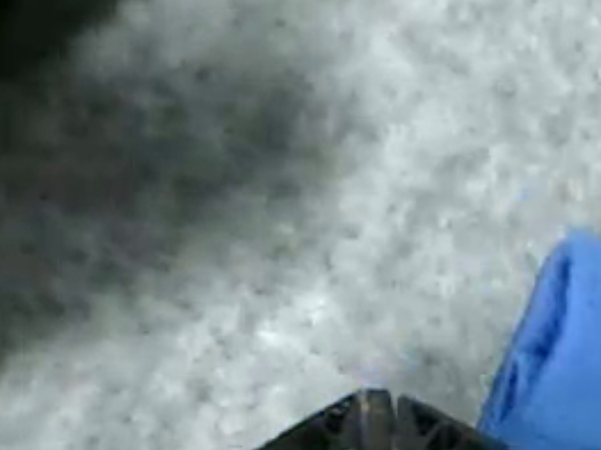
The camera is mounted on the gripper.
<question>distance from camera to the spot at pixel <183, 428>? Reply in plain English.</question>
<answer>The z-distance from the camera to the spot at pixel <183, 428> is 13.4 centimetres.</answer>
<question>how far away is the spot at pixel <133, 23> from the camera in this shot
Reply in plain English.</question>
<answer>From the lens, the spot at pixel <133, 23> is about 12.5 centimetres away.</answer>
<question>Is the spot at pixel <55, 378> nearer than 6 centimetres to the camera or not? Yes or no?</question>
<answer>No.</answer>
<question>At what distance from the camera does the spot at pixel <579, 117> appear? Reply in plain English.</question>
<answer>Looking through the camera, the spot at pixel <579, 117> is about 12.4 centimetres away.</answer>
<question>camera to the spot at pixel <44, 69> distance pls
Reply in plain English.</question>
<answer>From the viewpoint of this photo, the spot at pixel <44, 69> is 12.7 centimetres away.</answer>
<question>So how far away from us is the spot at pixel <234, 229> in this picture? Reply in plain English.</question>
<answer>The camera sees the spot at pixel <234, 229> at a depth of 12.9 centimetres.</answer>
